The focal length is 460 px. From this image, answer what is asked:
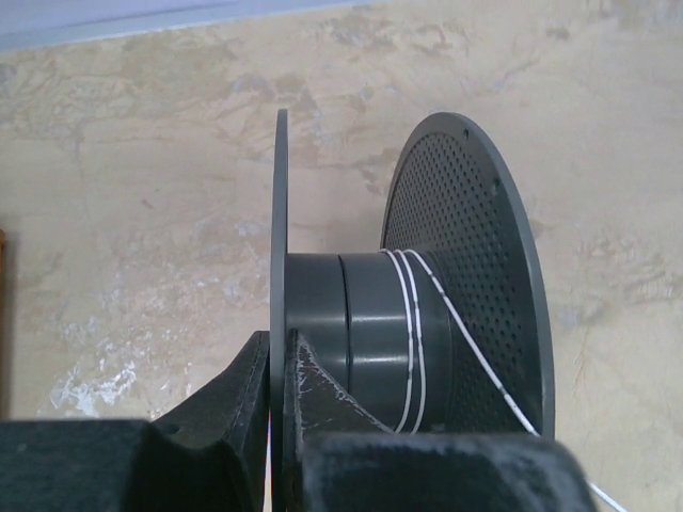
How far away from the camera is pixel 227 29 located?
451mm

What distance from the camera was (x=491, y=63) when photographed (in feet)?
1.505

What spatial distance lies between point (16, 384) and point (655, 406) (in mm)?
501

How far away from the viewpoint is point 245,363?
0.349 ft

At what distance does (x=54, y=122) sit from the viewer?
40.7cm

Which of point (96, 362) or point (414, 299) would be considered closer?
point (414, 299)

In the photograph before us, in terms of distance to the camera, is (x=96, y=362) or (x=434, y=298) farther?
(x=96, y=362)

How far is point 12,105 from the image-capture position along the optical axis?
1.342 feet

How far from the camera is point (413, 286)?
0.183 meters

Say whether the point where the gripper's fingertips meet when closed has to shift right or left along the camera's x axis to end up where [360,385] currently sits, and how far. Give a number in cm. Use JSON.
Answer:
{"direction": "right", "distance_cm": 2.6}

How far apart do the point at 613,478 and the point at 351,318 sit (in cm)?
30.5

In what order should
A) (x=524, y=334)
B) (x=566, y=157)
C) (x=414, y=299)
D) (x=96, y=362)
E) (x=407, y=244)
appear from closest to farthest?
1. (x=524, y=334)
2. (x=414, y=299)
3. (x=407, y=244)
4. (x=96, y=362)
5. (x=566, y=157)

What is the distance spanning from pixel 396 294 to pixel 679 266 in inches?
13.81

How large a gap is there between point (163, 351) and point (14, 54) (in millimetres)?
337

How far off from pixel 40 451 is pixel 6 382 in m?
0.401

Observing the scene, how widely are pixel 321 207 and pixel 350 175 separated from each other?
0.133 feet

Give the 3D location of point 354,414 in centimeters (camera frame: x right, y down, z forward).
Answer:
(0.2, 2.8, 8.1)

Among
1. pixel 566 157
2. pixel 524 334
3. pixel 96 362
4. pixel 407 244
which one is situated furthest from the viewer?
pixel 566 157

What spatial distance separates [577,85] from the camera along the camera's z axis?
0.458 metres

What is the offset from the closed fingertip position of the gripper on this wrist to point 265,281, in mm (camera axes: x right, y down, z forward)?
(-44, -6, 231)

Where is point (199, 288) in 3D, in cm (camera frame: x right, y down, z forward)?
(-11.8, 2.7, 37.2)

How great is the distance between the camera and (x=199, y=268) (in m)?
0.377

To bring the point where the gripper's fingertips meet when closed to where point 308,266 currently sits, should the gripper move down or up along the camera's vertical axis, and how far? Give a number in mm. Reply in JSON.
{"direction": "up", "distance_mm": 22}

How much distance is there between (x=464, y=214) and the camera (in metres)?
0.168

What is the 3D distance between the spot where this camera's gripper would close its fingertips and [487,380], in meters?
0.067

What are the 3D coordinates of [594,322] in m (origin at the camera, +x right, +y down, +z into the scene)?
(0.206, 0.055, 0.389)

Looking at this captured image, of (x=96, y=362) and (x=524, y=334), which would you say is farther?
(x=96, y=362)
